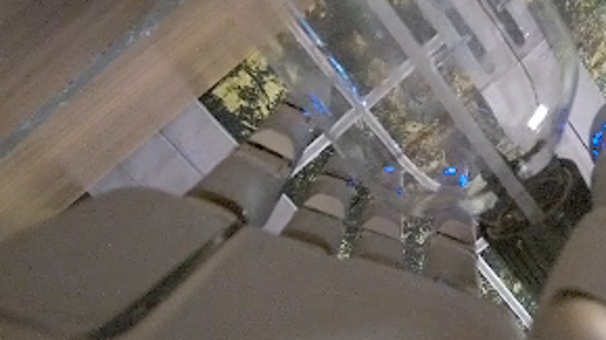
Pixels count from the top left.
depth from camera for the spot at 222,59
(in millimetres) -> 420 mm from the camera.
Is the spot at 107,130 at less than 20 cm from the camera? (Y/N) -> N
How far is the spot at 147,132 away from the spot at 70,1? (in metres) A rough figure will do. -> Roughly 0.33 m in a straight line.
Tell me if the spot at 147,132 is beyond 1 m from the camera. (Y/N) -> N
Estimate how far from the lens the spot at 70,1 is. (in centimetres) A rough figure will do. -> Close to 17 cm.
